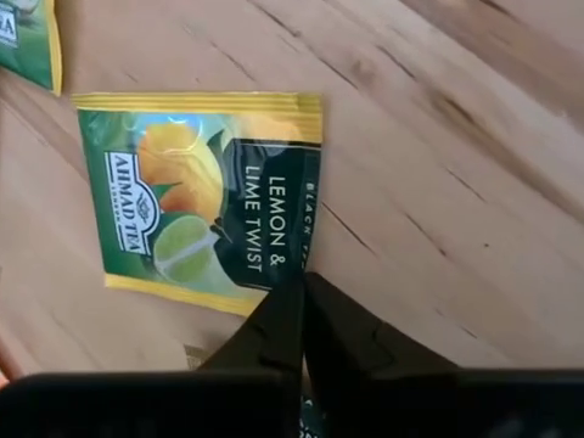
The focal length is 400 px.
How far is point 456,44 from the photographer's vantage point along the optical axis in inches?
2.92

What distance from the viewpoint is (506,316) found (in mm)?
87

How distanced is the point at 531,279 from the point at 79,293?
5.90 inches

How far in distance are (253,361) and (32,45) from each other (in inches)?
4.68

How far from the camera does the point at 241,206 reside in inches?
4.14

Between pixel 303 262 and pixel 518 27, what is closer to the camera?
pixel 518 27

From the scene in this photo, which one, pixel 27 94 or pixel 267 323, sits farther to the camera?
pixel 27 94

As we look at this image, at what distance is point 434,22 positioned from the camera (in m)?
0.07

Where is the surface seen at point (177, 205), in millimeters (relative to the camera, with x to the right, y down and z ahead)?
(-34, -4, 114)

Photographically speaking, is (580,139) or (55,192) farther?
(55,192)

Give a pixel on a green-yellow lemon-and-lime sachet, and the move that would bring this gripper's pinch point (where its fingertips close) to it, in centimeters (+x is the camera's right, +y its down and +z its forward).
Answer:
[196,187], offset (-3.1, -2.8, 0.0)

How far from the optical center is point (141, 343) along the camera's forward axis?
0.476ft

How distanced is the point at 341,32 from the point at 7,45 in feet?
0.36

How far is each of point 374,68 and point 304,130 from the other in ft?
0.07

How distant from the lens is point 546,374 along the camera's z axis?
0.04 meters

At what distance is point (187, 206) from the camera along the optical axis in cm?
11.3

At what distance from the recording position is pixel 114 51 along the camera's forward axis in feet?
0.35

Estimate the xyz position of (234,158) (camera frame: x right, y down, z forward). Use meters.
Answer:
(-0.015, -0.015, 0.101)
